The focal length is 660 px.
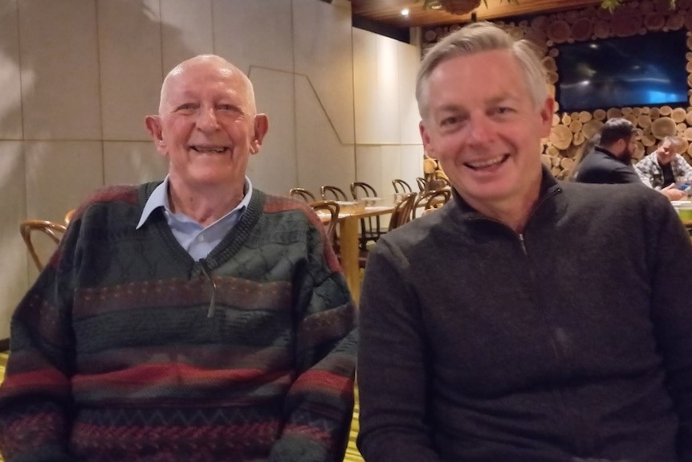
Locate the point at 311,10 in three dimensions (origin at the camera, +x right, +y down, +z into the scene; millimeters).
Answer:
(-355, -2244, 6684)

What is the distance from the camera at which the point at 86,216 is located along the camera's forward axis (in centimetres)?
141

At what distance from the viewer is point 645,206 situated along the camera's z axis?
1.21m

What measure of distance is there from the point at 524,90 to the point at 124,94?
4.14 metres

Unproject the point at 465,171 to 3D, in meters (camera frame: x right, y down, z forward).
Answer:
(0.22, -0.11, 1.24)

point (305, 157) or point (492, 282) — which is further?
point (305, 157)

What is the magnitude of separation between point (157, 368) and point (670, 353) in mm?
967

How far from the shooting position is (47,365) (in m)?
1.35

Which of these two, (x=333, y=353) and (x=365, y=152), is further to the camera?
(x=365, y=152)

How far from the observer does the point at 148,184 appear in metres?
1.51

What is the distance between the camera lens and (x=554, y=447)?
1106 mm

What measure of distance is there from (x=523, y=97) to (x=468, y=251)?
12.0 inches

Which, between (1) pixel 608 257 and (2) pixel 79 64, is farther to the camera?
(2) pixel 79 64

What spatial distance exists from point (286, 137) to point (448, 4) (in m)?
2.32

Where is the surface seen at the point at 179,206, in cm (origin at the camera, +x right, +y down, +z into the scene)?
(-37, -6, 148)

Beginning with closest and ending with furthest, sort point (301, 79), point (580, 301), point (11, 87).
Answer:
point (580, 301)
point (11, 87)
point (301, 79)

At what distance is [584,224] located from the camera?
1215mm

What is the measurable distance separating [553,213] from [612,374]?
1.00 feet

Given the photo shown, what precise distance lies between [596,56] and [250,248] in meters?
7.44

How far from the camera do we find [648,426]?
113cm

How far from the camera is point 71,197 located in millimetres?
4469

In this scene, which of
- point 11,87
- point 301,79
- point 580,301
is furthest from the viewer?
point 301,79

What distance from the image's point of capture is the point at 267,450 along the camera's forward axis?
130 cm
